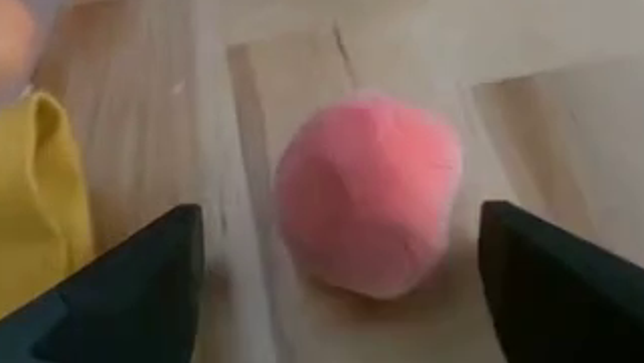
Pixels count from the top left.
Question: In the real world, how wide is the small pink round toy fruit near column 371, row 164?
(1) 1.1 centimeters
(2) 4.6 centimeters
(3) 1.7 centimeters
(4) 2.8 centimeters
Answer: (4) 2.8 centimeters

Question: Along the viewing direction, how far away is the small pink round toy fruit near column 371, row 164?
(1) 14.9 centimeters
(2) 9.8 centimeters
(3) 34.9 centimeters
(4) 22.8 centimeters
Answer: (2) 9.8 centimeters

